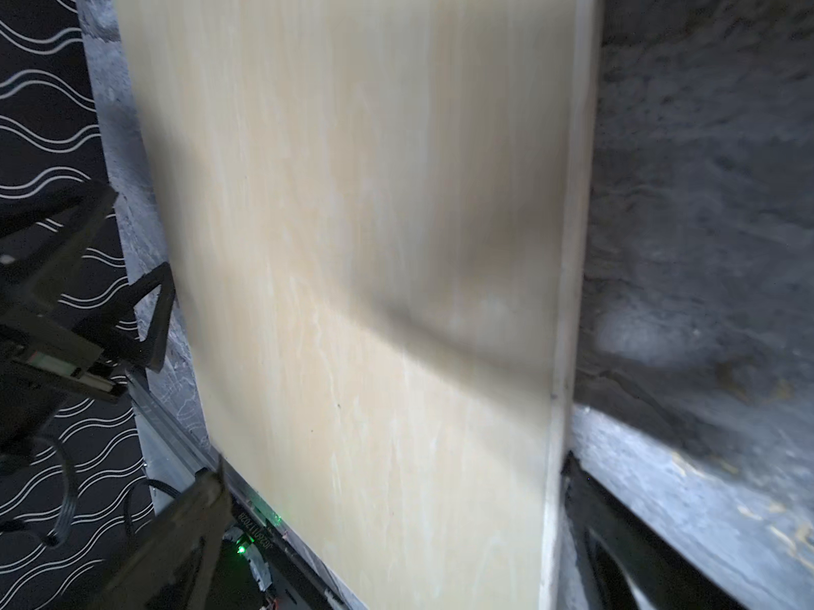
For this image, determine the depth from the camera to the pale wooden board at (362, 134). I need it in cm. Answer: around 11.6 centimetres
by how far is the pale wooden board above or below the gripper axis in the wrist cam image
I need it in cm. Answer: up: 8.2 centimetres
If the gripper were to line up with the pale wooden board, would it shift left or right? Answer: left
